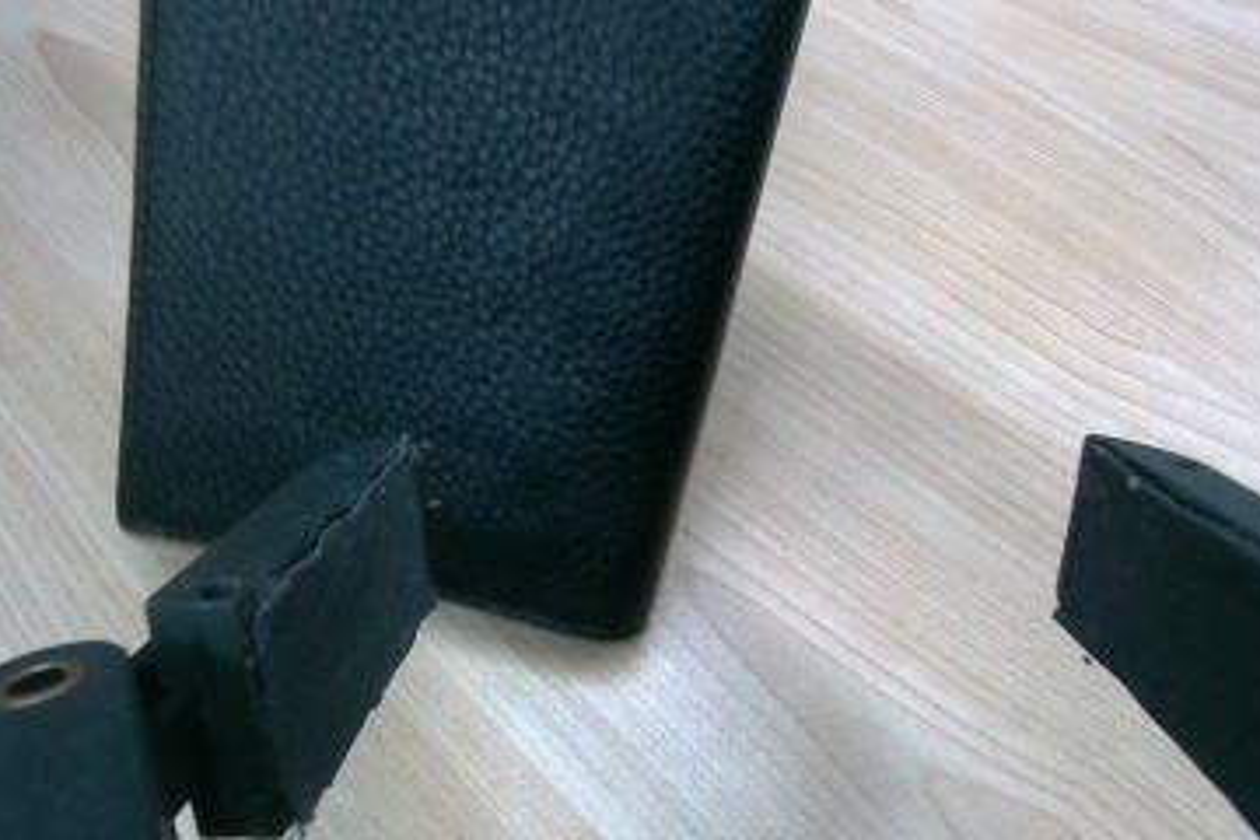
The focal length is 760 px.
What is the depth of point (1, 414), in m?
0.17
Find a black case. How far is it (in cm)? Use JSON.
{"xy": [449, 176], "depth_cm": 13.3}
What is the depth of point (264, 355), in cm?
13.7
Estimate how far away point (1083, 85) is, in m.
0.27
